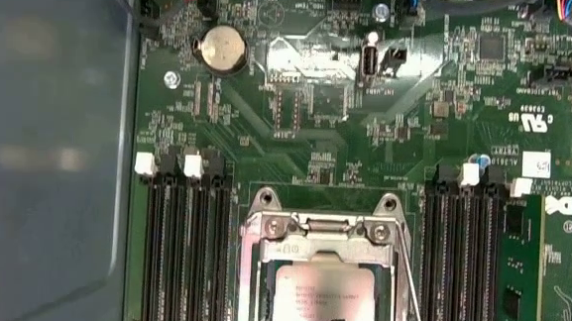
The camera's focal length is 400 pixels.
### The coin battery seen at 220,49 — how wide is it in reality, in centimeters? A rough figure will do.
About 2 centimeters

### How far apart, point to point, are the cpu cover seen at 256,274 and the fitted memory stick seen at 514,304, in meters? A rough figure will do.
About 0.11 meters

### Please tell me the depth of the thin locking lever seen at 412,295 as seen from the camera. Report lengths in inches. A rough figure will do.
About 7 inches

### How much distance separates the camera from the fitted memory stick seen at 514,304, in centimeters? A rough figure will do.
About 16 centimeters

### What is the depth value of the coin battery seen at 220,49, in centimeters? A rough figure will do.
About 18 centimeters

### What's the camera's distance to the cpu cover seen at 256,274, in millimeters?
About 174 millimeters

